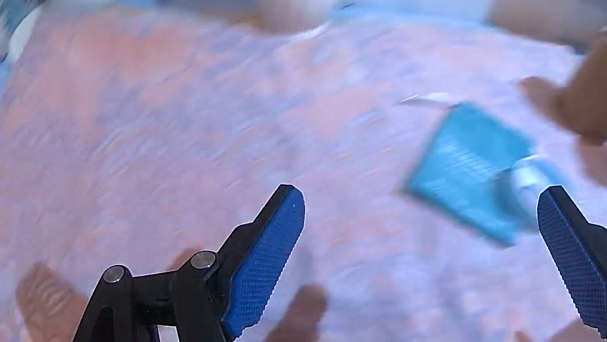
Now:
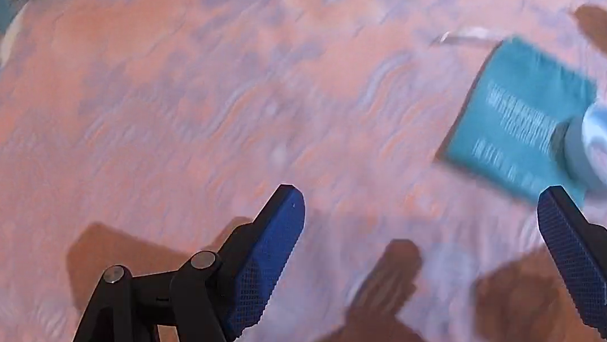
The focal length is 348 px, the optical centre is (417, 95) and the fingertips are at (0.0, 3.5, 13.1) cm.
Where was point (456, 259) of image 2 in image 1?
[418, 267]
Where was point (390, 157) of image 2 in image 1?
[365, 187]
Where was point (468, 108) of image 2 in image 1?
[427, 155]
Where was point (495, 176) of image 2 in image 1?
[448, 207]
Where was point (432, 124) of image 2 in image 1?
[398, 165]
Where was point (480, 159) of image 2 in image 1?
[436, 193]
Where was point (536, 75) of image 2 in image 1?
[484, 133]
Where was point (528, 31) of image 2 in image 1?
[479, 98]
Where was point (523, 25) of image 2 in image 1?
[475, 92]
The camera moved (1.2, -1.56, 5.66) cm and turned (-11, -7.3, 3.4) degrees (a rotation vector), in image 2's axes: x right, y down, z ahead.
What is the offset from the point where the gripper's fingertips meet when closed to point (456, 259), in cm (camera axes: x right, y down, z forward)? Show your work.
Same point in image 1: (418, 267)
Lens distortion: large, but it has little effect on this depth
With the camera's turn undone = (418, 267) rotated by (11, 7.3, -3.4) degrees = (469, 190)
Shift in y = 190 − 259 = -69 px
Pixels from centre = 190 − 95 = 95 px
Depth = (focal length × move down − pixels from centre × move ahead) / shift = (348 × (-1.56) − 95 × 5.66) / (-69) = (-542.88 − 537.7) / (-69) = -1080.58 / (-69) = 15.7 cm
Right of the camera ≈ 1.9 cm
Down from the camera ≈ 8.0 cm
Offset = (right, down, depth) − fingertips = (1.9, 8.0, 15.7) − (0.0, 3.5, 13.1) = (1.9, 4.5, 2.6) cm
Would closing now pinch that exact spot? no
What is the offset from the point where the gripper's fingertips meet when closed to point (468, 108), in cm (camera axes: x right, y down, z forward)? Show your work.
Same point in image 1: (427, 155)
Lens distortion: small
With the camera's turn undone = (427, 155) rotated by (11, 7.3, -3.4) degrees = (473, 86)
Shift in y = 86 − 108 = -22 px
Pixels from centre = 86 − 95 = -9 px
Depth = (focal length × move down − pixels from centre × move ahead) / shift = (348 × (-1.56) − (-9) × 5.66) / (-22) = (-542.88 − (-50.94)) / (-22) = -491.94 / (-22) = 22.4 cm
Right of the camera = (x − centre x) × depth / focal length = (468 − 417) × 22.4 / 348 = 3.3 cm
Down from the camera = (y − centre y) × depth / focal length = (108 − 95) × 22.4 / 348 = 0.8 cm
Offset = (right, down, depth) − fingertips = (3.3, 0.8, 22.4) − (0.0, 3.5, 13.1) = (3.3, -2.7, 9.3) cm
Would closing now pinch that exact spot? no
